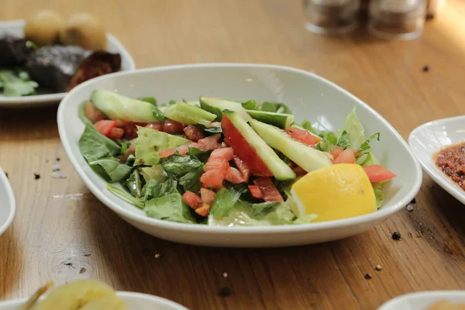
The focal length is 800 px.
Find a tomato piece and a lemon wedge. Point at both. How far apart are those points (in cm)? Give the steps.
Tomato piece: pixel (243, 149), depth ~ 52.0 cm
Lemon wedge: pixel (333, 193), depth ~ 47.9 cm
Difference across the image ~ 5.9 cm
Depth difference = 52.0 - 47.9 = 4.1 cm
Total distance = sqrt(difference across the image**2 + depth difference**2) = sqrt(5.9**2 + 4.1**2) = 7.2 cm
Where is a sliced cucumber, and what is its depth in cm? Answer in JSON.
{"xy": [291, 147], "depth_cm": 51.7}
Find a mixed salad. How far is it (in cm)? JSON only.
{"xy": [214, 157], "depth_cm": 51.9}
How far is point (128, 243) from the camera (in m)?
0.522
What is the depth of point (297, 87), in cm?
64.1
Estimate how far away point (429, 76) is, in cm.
74.3
